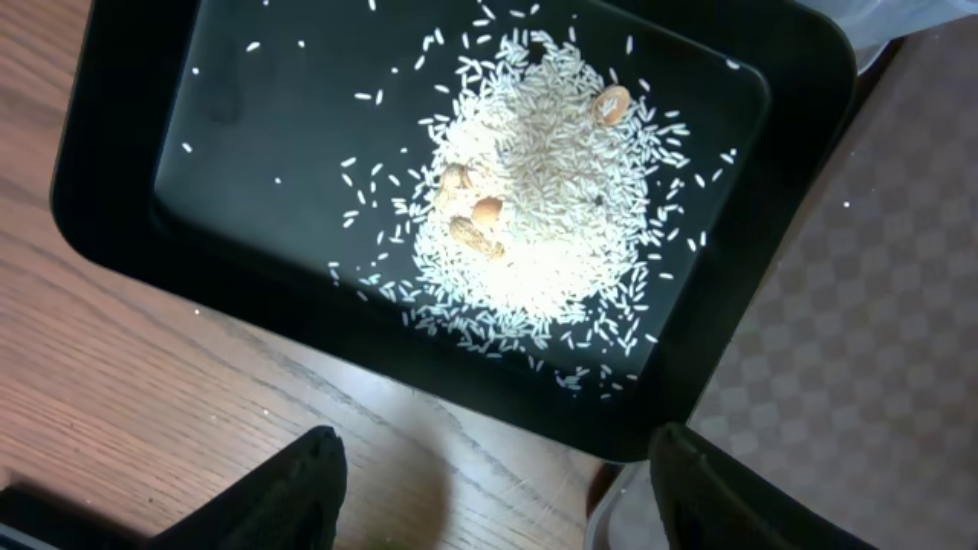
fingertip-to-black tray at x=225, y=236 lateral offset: left 12.5 centimeters
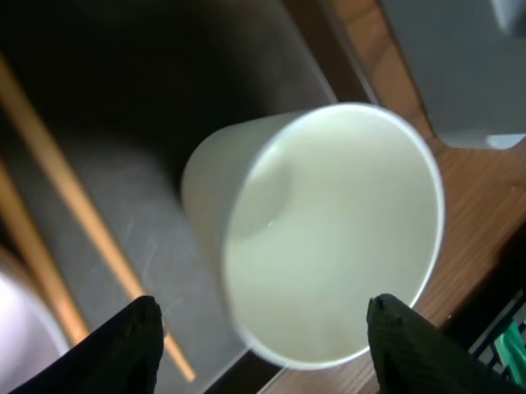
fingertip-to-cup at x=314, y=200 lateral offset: right 2.3 centimeters
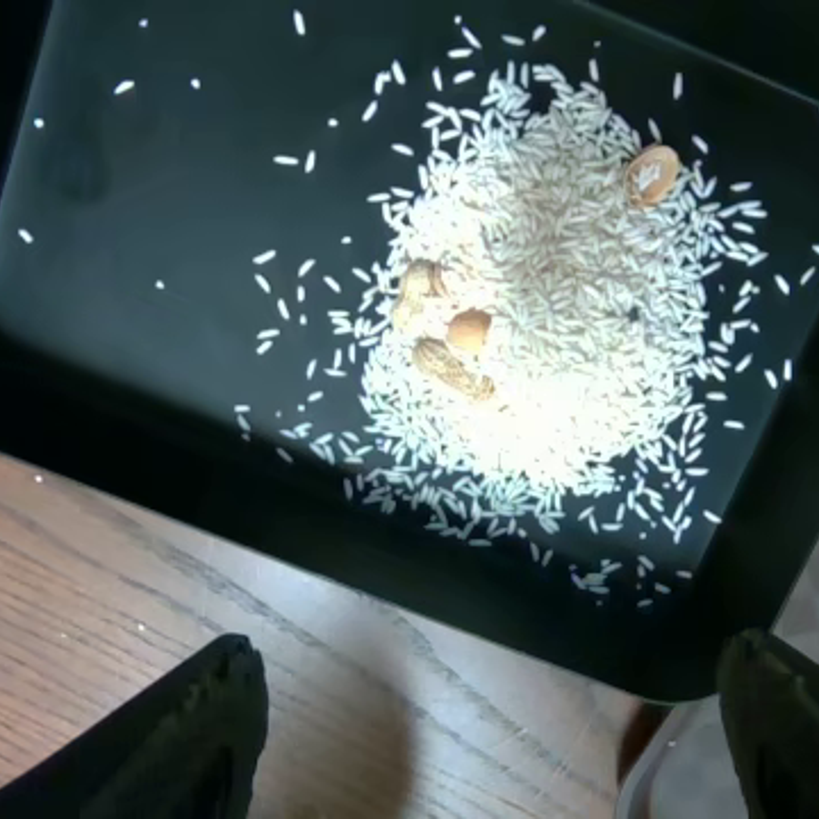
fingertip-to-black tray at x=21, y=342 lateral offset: left 14.7 centimeters
